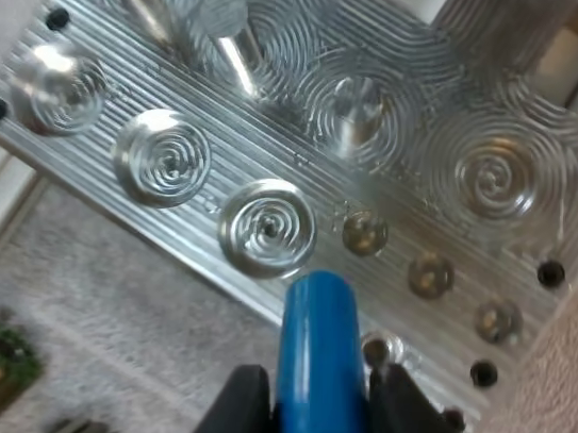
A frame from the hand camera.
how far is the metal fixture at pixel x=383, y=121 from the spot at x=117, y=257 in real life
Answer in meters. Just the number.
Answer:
0.154
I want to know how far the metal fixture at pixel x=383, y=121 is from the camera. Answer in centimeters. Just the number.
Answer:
27.0
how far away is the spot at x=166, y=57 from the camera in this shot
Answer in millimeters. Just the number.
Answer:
273
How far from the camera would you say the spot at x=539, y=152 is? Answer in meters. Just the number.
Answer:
0.262
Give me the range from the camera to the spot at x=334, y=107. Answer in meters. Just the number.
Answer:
0.269
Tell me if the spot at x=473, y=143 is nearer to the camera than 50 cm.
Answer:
Yes.
